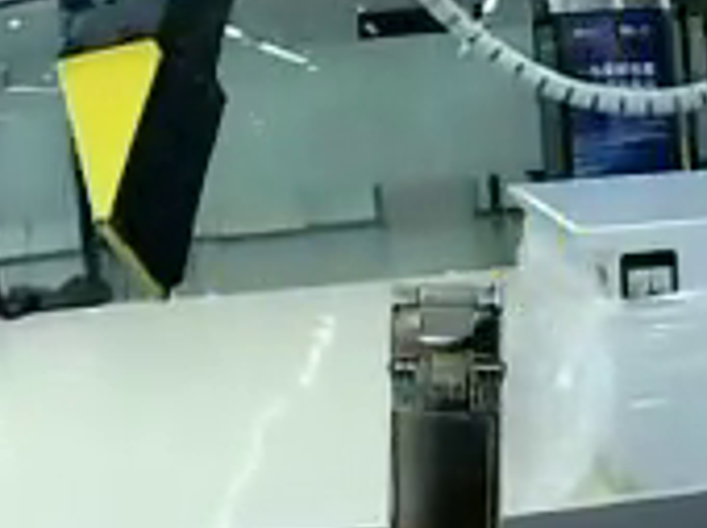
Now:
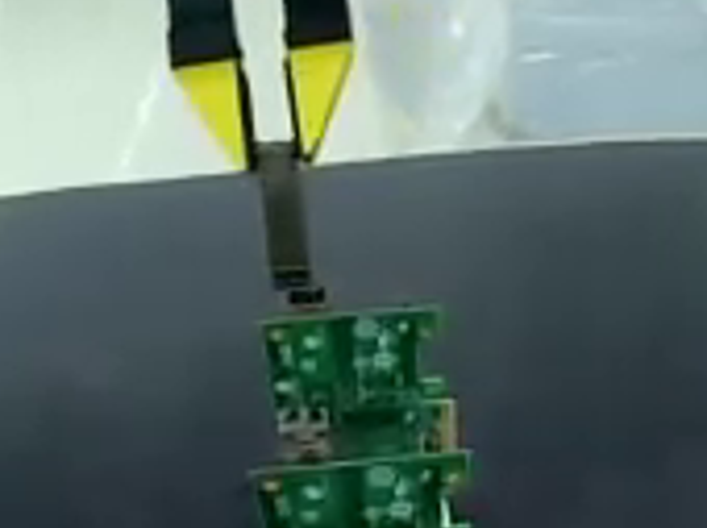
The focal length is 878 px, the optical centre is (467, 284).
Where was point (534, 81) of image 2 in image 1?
[645, 429]
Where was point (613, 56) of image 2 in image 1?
out of view
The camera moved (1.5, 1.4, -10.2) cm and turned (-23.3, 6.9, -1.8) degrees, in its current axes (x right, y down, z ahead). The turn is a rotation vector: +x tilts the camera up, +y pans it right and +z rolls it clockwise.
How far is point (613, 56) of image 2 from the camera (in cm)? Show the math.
In image 1: out of view, so can't triangulate
Depth ≈ 241.0 cm
